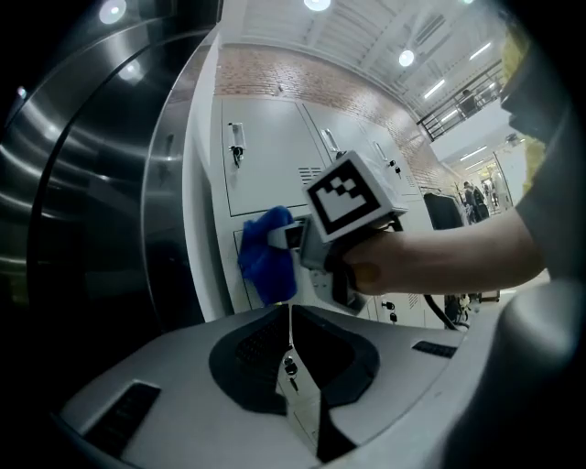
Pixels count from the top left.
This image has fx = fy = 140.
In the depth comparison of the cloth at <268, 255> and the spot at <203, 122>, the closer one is the cloth at <268, 255>.
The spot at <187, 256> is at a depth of 4.9 inches.
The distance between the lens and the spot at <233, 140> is 11.3 inches.
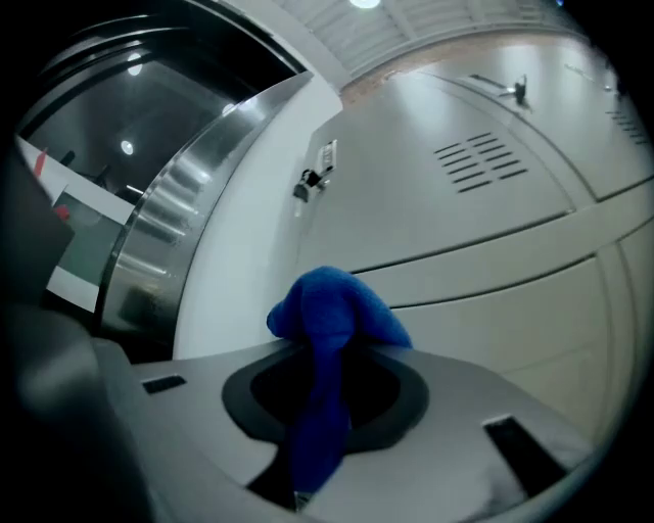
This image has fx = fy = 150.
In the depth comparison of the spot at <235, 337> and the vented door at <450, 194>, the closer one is the vented door at <450, 194>.
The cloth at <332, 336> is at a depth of 3.4 inches.
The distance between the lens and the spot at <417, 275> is 3.8 inches.
